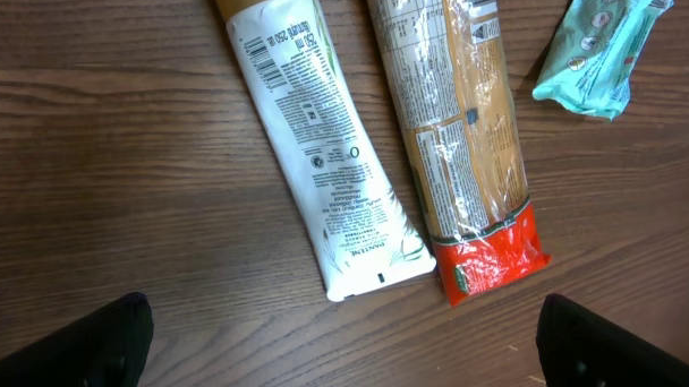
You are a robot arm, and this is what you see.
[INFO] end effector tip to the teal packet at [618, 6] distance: 30 centimeters.
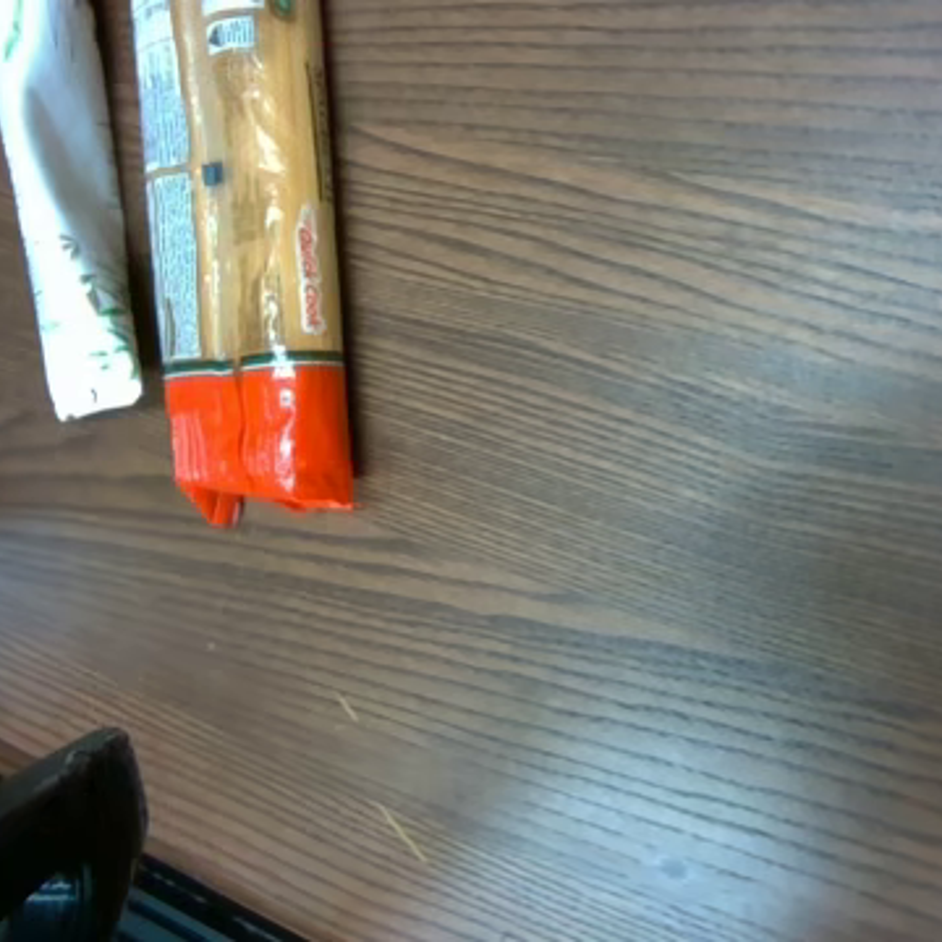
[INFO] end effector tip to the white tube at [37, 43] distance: 40 centimeters.
